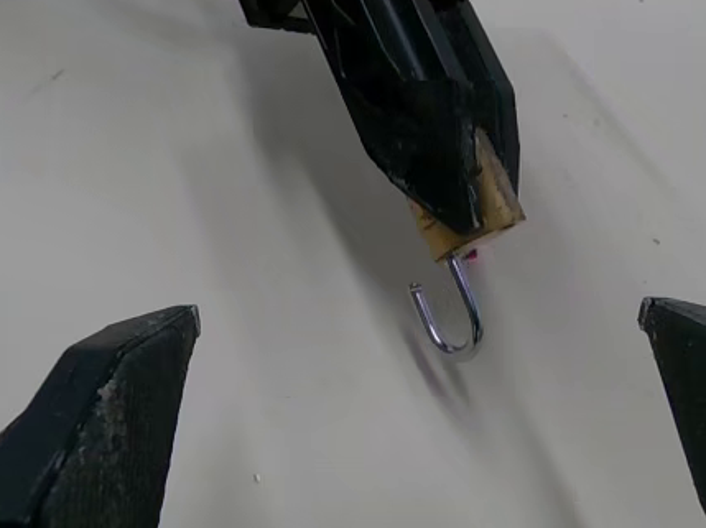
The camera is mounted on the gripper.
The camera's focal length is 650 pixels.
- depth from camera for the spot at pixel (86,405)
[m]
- around 0.068 m
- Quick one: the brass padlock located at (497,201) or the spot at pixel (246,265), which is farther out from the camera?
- the spot at pixel (246,265)
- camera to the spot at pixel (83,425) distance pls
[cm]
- around 6.5 cm
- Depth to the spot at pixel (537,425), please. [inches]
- around 7.0 in
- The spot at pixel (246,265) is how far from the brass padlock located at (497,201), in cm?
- around 7.9 cm
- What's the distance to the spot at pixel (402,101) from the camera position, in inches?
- around 5.8 in
